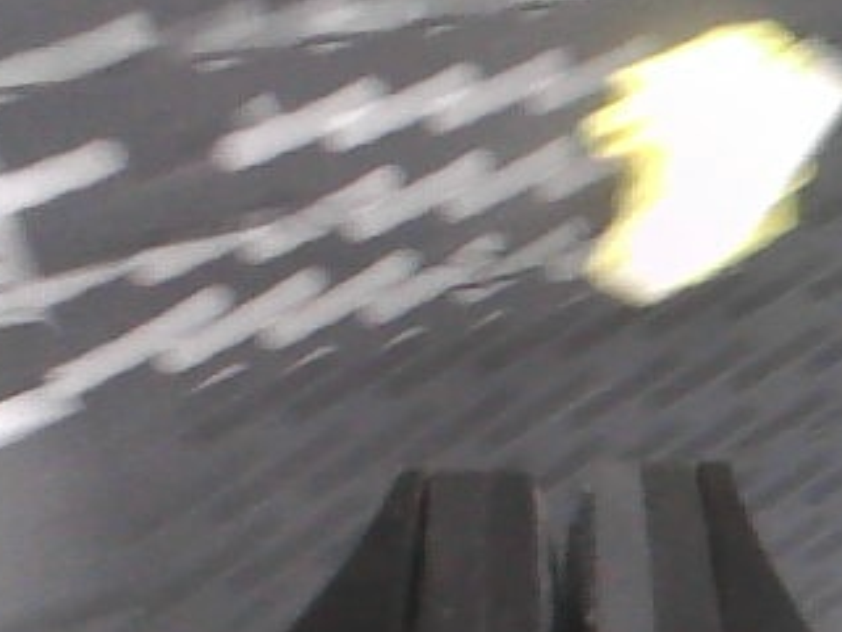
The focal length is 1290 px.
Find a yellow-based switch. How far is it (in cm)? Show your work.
Pixel: (714, 124)
Edges: (624, 299), (766, 21)
Apparent size = √((766 - 624)² + (299 - 21)²) = 312 px
Real size ≈ 5.8 cm
Distance = focal length · real size / apparent size = 1290 · 5.8 / 312 = 24.0 cm
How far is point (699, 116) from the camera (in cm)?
23.2
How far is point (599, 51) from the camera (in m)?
0.22
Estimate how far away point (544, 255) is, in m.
0.24
